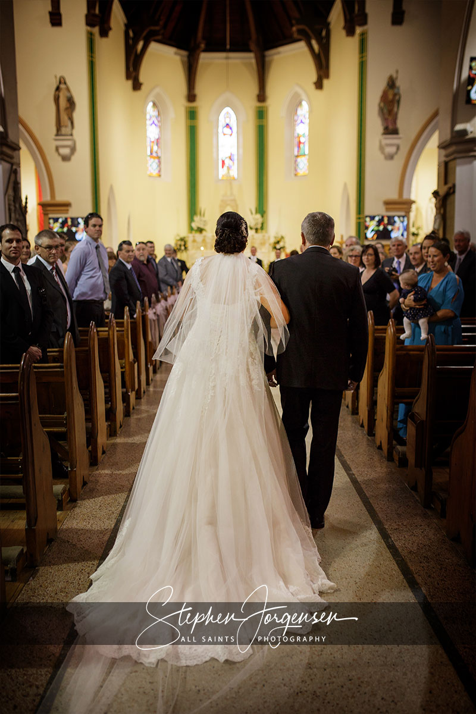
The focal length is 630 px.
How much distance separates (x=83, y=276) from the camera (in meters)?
6.13

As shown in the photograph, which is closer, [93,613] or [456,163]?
[93,613]

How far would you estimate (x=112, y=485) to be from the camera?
3.94m

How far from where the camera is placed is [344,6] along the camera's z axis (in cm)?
1215

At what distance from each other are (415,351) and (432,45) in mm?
9510

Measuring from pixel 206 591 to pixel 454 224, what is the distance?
331 inches

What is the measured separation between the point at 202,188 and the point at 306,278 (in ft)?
49.7

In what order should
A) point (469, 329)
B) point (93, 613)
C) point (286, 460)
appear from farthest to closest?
point (469, 329)
point (286, 460)
point (93, 613)

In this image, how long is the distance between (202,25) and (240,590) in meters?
15.9

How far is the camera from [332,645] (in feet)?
7.49

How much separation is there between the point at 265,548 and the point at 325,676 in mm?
539

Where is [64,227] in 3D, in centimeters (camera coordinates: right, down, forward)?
(-326, -243, 1177)

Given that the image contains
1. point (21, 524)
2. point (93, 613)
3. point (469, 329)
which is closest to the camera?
point (93, 613)

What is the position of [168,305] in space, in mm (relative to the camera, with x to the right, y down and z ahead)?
(-1090, -803, 9773)

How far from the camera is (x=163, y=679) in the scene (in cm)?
209

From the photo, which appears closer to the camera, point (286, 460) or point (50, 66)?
point (286, 460)

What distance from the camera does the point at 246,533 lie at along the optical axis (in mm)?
2539

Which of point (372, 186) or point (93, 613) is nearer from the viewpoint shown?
point (93, 613)

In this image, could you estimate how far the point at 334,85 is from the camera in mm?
14398

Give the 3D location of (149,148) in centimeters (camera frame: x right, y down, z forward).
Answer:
(-235, -551, 1655)

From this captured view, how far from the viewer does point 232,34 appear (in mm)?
16828

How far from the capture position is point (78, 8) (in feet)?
37.7

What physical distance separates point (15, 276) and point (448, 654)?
3238 mm
